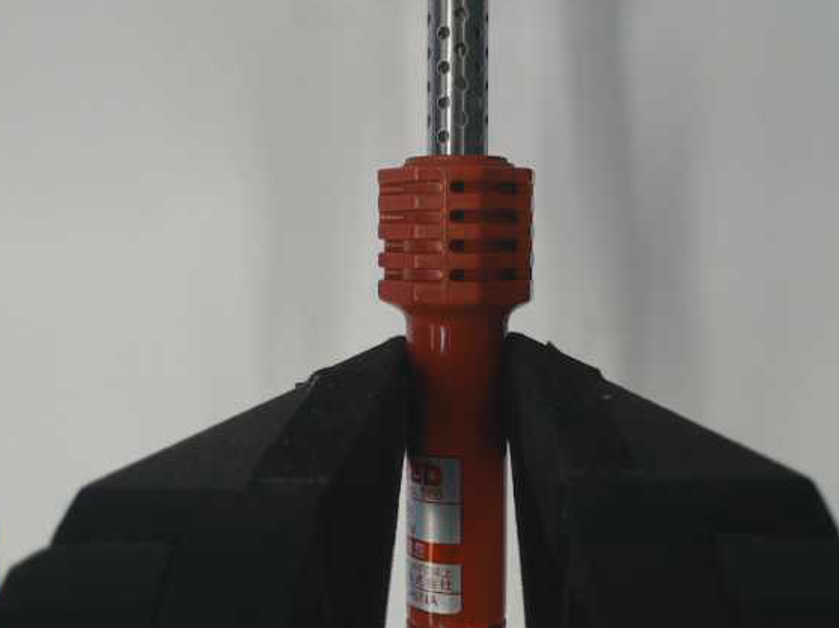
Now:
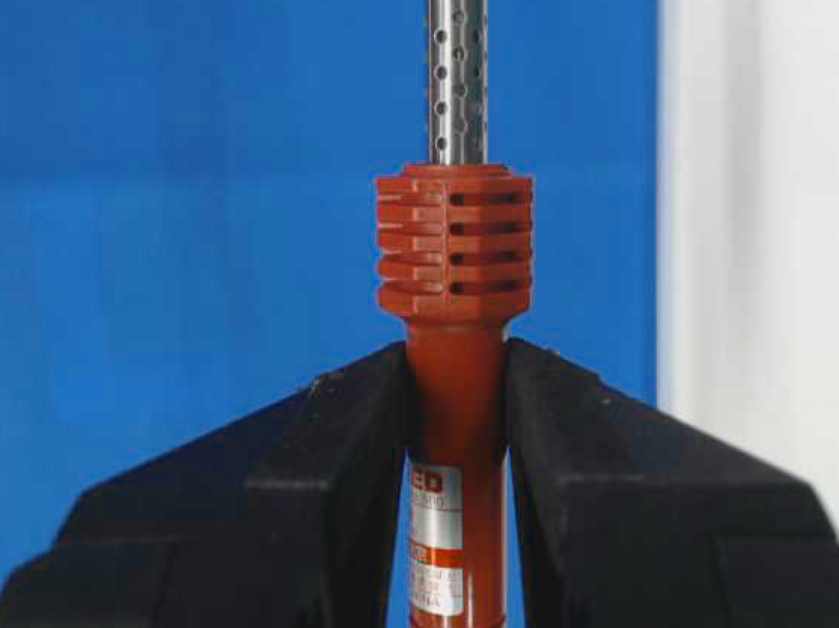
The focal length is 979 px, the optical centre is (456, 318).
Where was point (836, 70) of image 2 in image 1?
[84, 1]
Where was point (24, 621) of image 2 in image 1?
on the gripper
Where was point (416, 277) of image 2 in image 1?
moved
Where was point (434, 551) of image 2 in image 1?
moved
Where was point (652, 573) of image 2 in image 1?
on the gripper
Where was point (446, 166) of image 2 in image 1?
moved
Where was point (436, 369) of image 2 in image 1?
moved
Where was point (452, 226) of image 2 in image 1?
moved
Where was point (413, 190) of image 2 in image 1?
moved
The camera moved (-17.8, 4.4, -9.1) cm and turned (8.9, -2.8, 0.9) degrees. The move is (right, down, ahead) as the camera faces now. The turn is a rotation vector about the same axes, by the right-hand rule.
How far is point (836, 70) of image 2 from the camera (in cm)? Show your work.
Match in image 1: (84, 1)
Lens distortion: small
Corrected for the turn = (84, 1) rotated by (-8.9, 2.8, -0.9) degrees = (147, 171)
Shift in x = 147 - 836 = -689 px
Pixels from centre = 147 - 456 = -309 px
Depth = (focal length * move right - pixels from centre * move ahead) / shift = (979 * (-17.8) - (-309) * (-9.1)) / (-689) = (-17426.2 - 2811.9) / (-689) = -20238.1 / (-689) = 29.4 cm
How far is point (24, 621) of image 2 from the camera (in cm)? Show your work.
Match in image 1: it moves with the camera, so can't triangulate
Estimated depth ≈ 6.9 cm
